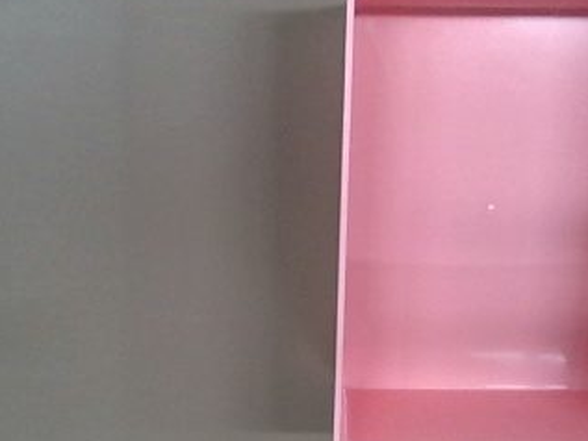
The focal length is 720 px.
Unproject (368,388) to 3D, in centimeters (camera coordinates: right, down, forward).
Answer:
(6.0, 13.8, 58.6)

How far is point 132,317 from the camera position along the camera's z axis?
56.9cm

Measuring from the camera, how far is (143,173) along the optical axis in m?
0.54

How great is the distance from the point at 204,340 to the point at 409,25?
0.29 meters

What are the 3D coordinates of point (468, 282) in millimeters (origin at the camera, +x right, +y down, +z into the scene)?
(137, 49, 568)

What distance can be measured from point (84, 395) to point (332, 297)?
0.22 metres

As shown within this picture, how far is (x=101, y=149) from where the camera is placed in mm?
539

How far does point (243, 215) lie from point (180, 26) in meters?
0.15

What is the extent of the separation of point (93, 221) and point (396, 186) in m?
0.23

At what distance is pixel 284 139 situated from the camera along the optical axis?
541 mm

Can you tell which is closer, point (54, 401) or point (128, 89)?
point (128, 89)

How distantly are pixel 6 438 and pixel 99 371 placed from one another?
0.339 ft

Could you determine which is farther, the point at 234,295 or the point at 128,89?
the point at 234,295

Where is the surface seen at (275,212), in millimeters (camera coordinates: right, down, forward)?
(-15, -6, 553)

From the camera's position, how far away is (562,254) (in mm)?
566

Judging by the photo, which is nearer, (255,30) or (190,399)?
(255,30)

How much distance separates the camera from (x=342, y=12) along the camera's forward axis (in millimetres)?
522

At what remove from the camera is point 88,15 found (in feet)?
1.70

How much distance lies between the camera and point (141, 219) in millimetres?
552

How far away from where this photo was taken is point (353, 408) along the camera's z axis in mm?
555

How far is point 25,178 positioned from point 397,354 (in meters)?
0.32
